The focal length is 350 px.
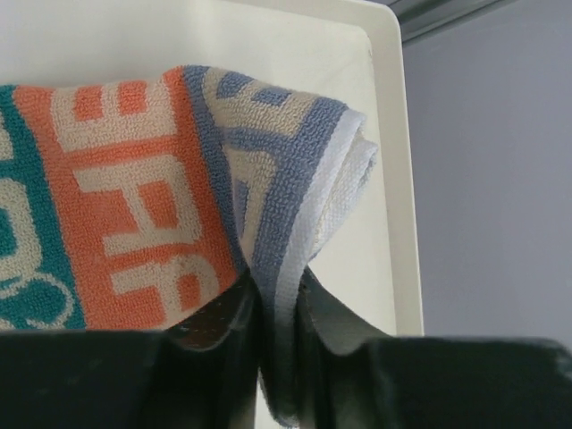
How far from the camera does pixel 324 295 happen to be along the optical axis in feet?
0.331

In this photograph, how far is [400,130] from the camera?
25.6 centimetres

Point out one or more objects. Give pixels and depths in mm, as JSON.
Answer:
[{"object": "lettered towel", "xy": [134, 197], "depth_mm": 150}, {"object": "white tray", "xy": [393, 134], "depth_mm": 259}]

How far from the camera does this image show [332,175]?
100 millimetres

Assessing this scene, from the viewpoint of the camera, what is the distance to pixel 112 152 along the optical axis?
0.473 feet

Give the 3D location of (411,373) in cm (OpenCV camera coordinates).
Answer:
(1.1, 1.4, 3.2)

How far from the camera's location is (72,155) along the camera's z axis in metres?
0.140

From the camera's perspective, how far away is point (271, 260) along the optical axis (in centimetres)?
10.3

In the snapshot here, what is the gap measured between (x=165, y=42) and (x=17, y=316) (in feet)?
0.444

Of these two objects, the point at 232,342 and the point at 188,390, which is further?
the point at 232,342

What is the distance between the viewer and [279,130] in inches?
4.17

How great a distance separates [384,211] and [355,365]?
0.243 meters

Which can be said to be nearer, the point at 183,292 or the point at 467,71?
the point at 183,292

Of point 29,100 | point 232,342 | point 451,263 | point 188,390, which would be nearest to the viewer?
point 188,390

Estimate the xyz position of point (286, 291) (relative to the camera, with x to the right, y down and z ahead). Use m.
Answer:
(0.000, 0.022, 0.102)

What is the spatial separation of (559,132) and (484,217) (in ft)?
0.268

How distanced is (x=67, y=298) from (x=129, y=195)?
0.050m

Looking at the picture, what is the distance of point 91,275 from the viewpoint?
14.8cm
